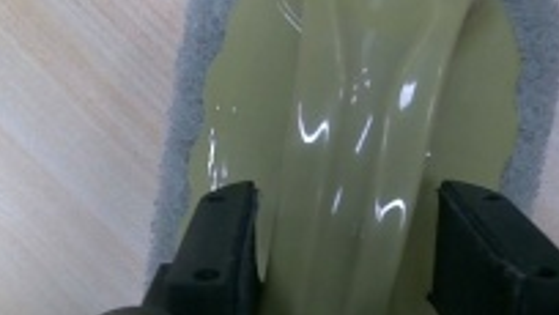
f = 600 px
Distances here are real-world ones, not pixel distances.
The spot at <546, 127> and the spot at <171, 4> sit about nine centimetres from each other.
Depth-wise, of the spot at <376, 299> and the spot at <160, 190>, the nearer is the spot at <376, 299>.
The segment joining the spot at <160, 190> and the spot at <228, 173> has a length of five centimetres.
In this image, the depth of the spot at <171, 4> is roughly fifteen centimetres.
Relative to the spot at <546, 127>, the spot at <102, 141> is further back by five centimetres.
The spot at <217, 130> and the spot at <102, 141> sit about five centimetres from each other.
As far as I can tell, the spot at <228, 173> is eleven centimetres from the camera.
